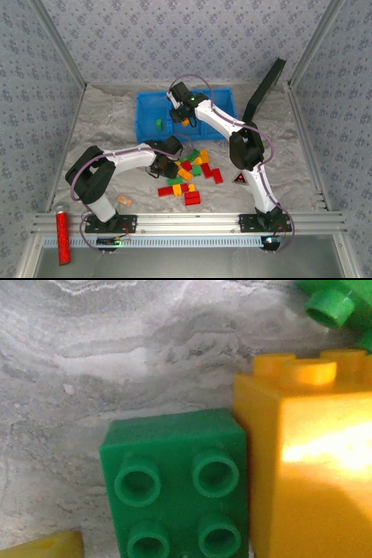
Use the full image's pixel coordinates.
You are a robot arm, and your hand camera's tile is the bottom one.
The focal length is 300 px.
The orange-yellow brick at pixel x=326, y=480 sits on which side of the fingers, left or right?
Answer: Right
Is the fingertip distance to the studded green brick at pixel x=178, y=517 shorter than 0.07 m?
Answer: Yep
